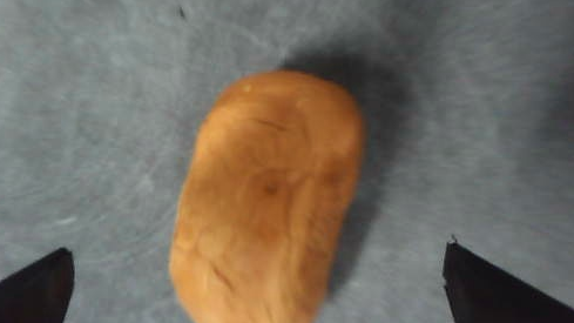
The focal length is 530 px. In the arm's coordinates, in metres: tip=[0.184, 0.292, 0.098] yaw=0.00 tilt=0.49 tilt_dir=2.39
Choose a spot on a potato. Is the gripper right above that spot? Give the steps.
Potato: pixel (267, 210)
Going straight down, the gripper lands at: (289, 243)
Error right in the picture ≈ -0.007 m
Error up in the picture ≈ 0.008 m
Picture right, in the arm's axes = (cos(yaw), sin(yaw)) = (cos(0.00), sin(0.00)) = (1.000, 0.000)
Picture up, in the arm's axes = (-sin(yaw), cos(yaw)) = (0.000, 1.000)
Move = error right * picture right + error up * picture up = -0.007 * (1.000, 0.000) + 0.008 * (0.000, 1.000) = (-0.007, 0.008) m
New position = tip + move = (0.184, 0.292) + (-0.007, 0.008) = (0.177, 0.300) m
Length of the move = sqrt((-0.007)^2 + 0.008^2) = 0.011 m
Lined up (within 0.02 m)? 0.011 < 0.02, so yes
